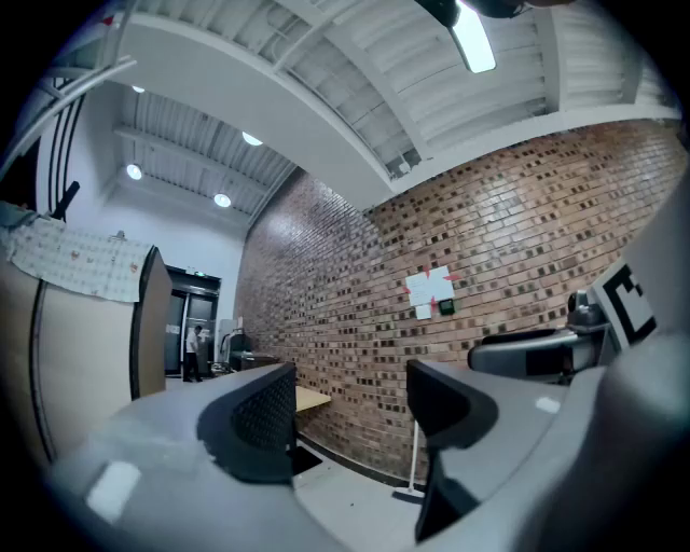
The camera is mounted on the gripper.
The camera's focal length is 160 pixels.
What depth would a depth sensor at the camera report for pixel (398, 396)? 975 millimeters
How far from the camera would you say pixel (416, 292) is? 1071 millimeters
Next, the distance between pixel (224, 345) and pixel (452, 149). 4621 millimeters
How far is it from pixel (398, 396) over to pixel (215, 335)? 5469 millimeters
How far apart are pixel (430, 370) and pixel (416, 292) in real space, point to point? 1083 millimeters
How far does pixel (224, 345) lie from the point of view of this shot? 2769 millimeters
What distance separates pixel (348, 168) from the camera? 1122 millimeters
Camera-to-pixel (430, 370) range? 69 millimeters
